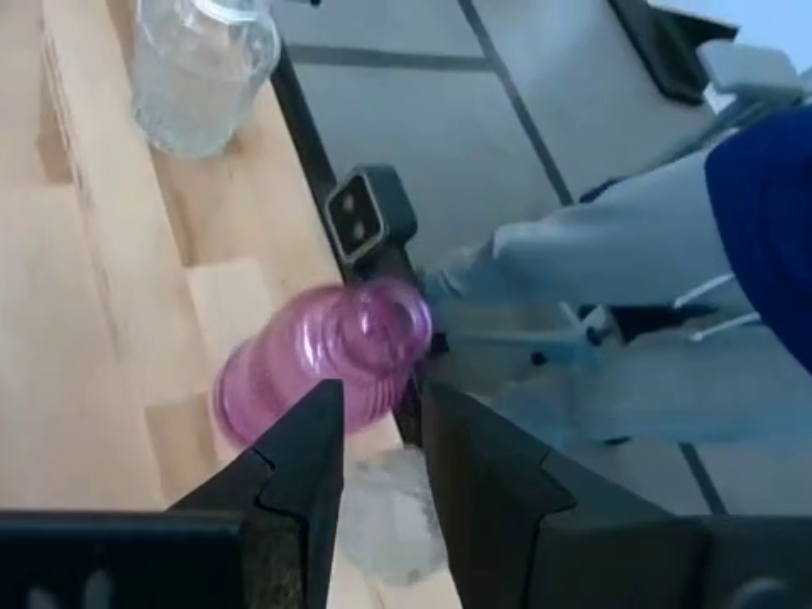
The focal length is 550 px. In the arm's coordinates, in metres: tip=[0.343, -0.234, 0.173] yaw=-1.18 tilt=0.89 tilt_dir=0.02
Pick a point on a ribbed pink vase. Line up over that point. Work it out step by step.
Ribbed pink vase: pixel (349, 332)
Spot straight below the gripper: (203, 507)
Gap right in the image ~ 0.024 m
Gap up in the image ~ 0.050 m
Image right, in the arm's axes = (cos(yaw), sin(yaw)) = (cos(-1.18), sin(-1.18)) = (0.381, -0.925)
Image up, in the arm's axes = (-sin(yaw), cos(yaw)) = (0.925, 0.381)
Move = gap right * image right + gap up * image up = 0.024 * (0.381, -0.925) + 0.050 * (0.925, 0.381) = (0.055, -0.003) m
Goal = tip + move = (0.343, -0.234) + (0.055, -0.003) = (0.398, -0.237) m
Distance to move = sqrt(0.055**2 + (-0.003)**2) = 0.055 m
Already lined up (within 0.02 m)? 0.055 >= 0.02, so no
